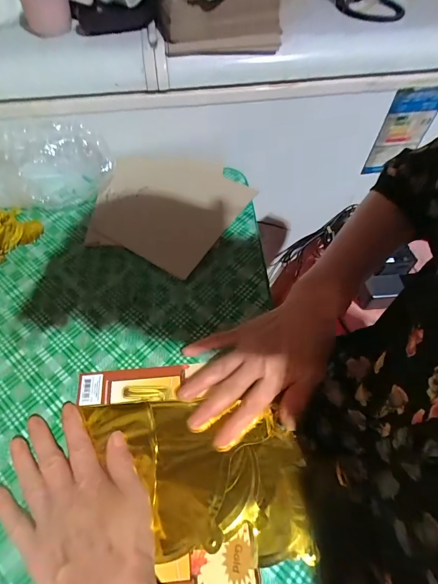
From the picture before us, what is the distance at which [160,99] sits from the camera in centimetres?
49.6

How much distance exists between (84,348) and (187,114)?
0.403 m

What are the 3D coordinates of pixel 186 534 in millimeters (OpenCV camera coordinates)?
(-28, 206, 272)

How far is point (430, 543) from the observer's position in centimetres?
22.1

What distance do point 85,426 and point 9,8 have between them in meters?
0.648

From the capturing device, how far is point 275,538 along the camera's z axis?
27.3 centimetres

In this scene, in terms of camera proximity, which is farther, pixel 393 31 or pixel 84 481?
pixel 393 31

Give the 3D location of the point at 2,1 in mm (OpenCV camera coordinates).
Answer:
(-341, -456, 498)

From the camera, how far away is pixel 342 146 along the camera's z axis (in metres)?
0.634

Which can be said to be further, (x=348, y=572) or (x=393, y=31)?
(x=393, y=31)

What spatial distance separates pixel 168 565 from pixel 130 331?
22.2cm

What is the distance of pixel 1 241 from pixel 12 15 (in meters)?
0.381

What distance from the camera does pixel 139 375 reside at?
35.2cm

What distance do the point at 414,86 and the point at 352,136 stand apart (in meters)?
0.111

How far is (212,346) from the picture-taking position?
0.358 m

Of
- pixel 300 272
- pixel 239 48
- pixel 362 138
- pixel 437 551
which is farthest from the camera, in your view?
pixel 300 272

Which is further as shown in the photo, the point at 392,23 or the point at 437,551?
the point at 392,23

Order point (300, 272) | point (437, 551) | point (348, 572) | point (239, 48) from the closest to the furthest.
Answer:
point (437, 551), point (348, 572), point (239, 48), point (300, 272)

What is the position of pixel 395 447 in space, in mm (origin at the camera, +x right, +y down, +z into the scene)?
(130, 115, 245)

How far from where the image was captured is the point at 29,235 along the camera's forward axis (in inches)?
17.96

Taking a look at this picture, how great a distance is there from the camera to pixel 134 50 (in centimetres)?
45.8

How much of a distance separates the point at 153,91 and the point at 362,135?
0.387 m

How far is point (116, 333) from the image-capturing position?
37.6 centimetres
